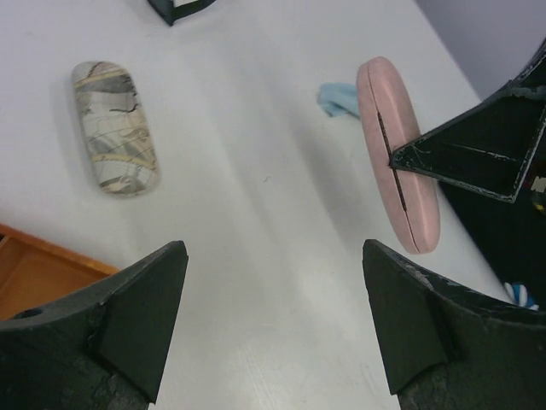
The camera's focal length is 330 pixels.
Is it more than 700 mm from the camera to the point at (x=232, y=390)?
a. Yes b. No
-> b
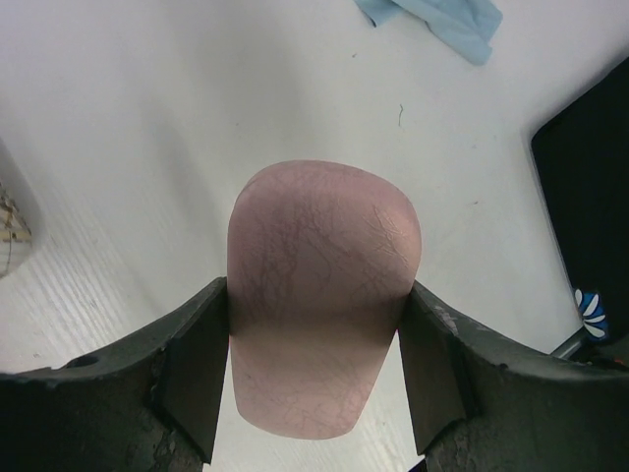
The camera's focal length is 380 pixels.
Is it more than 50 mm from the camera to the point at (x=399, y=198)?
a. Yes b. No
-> a
